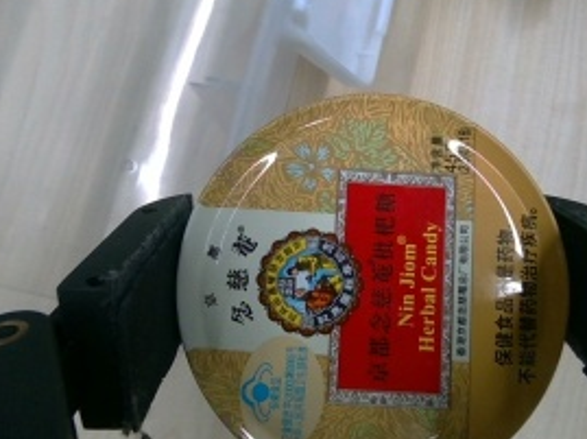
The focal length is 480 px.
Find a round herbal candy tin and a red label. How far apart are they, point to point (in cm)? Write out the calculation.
Round herbal candy tin: pixel (372, 269), depth ≈ 8.2 cm
Red label: pixel (396, 230), depth ≈ 8.2 cm
Offset across the image ≈ 0.8 cm
Depth offset = 8.2 − 8.2 = 0.0 cm
Straight-line distance = √(offset across the image² + depth offset²) = √(0.8² + 0.0²) = 0.8 cm
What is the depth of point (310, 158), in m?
0.084
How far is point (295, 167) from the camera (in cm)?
8.4
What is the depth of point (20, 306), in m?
0.230
